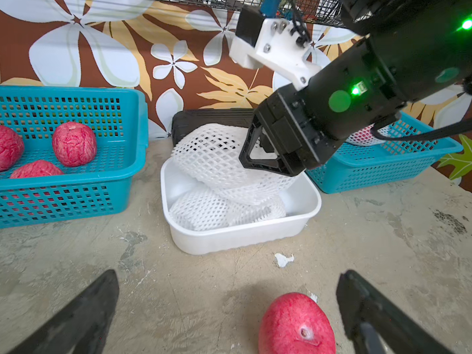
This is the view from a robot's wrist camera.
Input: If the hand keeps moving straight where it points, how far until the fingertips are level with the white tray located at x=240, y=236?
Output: 16.7 cm
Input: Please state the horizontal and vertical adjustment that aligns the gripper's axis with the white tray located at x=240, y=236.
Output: Right: 1.4 cm, down: 14.4 cm
